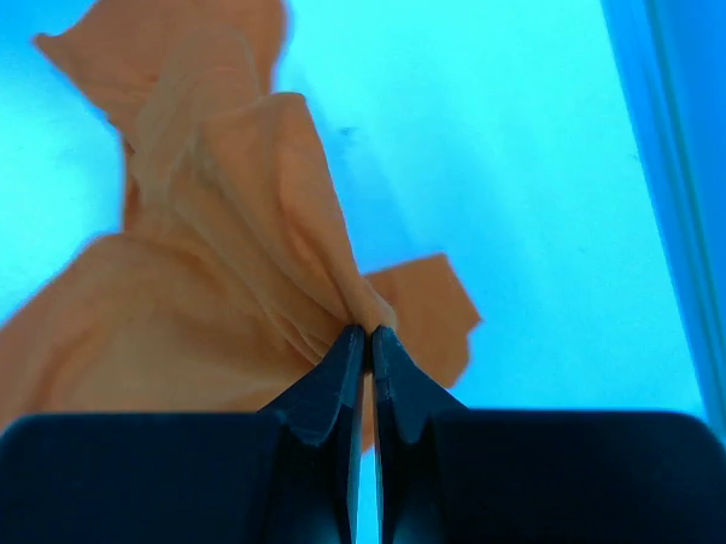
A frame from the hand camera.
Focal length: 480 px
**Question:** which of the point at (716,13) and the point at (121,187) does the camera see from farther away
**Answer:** Depth comparison of the point at (716,13) and the point at (121,187): the farther is the point at (716,13).

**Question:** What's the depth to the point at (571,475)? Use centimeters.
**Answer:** The distance from the camera to the point at (571,475) comes out to 3.0 centimetres.

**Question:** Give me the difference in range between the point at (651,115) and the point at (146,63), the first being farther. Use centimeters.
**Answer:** From the camera, the point at (651,115) is more distant than the point at (146,63) by 14.0 centimetres.

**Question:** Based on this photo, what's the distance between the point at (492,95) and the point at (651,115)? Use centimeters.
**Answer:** The vector from the point at (492,95) to the point at (651,115) has a length of 16.1 centimetres.

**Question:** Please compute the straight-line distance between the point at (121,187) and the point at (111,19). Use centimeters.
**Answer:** The point at (111,19) lies at a distance from the point at (121,187) of about 9.7 centimetres.

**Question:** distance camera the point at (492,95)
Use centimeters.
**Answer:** The point at (492,95) sits 37.3 centimetres from the camera.

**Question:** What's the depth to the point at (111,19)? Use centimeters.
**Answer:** Judging by eye, the point at (111,19) is 26.9 centimetres from the camera.

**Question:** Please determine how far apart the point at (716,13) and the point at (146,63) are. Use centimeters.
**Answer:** Measured point to point, the point at (716,13) and the point at (146,63) are 42.5 centimetres apart.

